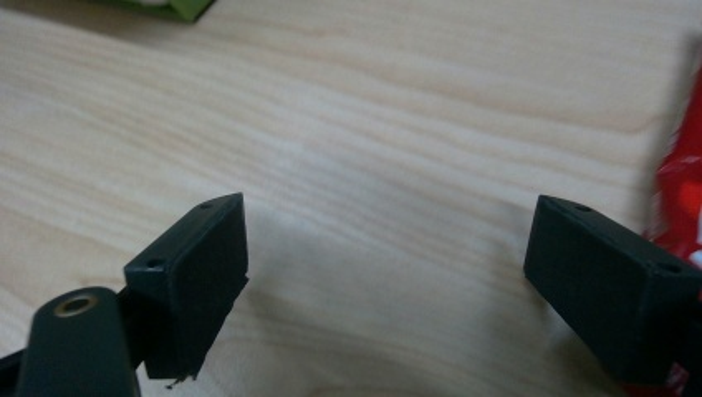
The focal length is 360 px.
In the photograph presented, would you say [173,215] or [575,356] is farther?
[173,215]

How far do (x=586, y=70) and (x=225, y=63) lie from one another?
0.15 meters

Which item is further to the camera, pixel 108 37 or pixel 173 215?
pixel 108 37

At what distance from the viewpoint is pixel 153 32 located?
0.550 ft

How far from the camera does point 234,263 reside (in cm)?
8.6

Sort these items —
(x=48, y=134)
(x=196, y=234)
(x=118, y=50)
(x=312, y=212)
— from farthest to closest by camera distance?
(x=118, y=50)
(x=48, y=134)
(x=312, y=212)
(x=196, y=234)

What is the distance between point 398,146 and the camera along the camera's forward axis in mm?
127

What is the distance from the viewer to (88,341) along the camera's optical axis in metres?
0.05

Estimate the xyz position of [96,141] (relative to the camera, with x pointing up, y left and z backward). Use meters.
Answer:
(0.022, 0.097, -0.137)

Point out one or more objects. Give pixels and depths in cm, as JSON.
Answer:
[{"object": "red snack wrapper", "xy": [682, 205], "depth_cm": 9.4}]

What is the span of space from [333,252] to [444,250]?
0.03 meters

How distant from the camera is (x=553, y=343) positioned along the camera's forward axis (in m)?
0.09

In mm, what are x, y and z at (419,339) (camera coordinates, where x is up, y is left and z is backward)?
(-38, -18, -95)

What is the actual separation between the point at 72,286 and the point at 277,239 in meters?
0.06

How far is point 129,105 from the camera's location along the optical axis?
0.14 meters

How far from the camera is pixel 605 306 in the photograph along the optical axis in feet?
0.22

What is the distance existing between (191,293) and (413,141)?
88 mm

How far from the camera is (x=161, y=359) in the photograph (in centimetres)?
6.5
